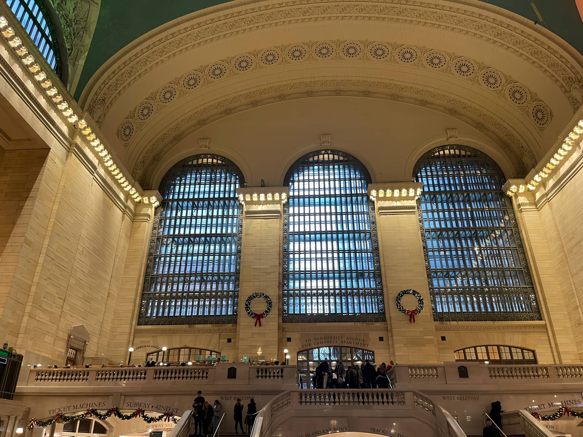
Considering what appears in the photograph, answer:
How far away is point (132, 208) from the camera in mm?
25062

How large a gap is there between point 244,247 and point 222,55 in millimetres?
10241

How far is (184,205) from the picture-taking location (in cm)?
2602

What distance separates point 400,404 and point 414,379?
1.31 meters

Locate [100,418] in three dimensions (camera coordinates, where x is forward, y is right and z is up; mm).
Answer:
(13867, -5689, -5969)

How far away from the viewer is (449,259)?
23.7 m

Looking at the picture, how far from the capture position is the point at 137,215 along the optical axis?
995 inches

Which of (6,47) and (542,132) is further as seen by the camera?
(542,132)

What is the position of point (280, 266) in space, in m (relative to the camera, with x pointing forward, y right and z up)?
(23.84, -0.57, -2.44)

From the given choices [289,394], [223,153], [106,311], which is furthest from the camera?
[223,153]

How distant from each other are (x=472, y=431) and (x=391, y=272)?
34.2 feet

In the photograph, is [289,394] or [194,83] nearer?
[289,394]

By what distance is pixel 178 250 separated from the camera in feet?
81.0

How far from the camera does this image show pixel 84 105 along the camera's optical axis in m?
20.3

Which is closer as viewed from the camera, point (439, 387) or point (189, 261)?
point (439, 387)

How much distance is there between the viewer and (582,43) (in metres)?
20.4

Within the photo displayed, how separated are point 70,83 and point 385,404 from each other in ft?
58.4

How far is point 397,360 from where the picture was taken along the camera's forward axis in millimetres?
20891

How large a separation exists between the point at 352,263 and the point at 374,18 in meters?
12.6

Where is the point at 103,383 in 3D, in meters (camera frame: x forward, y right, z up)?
(14.60, -5.91, -5.19)

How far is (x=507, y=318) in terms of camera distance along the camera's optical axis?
2184 centimetres

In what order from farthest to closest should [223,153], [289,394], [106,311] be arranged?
[223,153] → [106,311] → [289,394]

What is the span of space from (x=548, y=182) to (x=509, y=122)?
14.1 feet
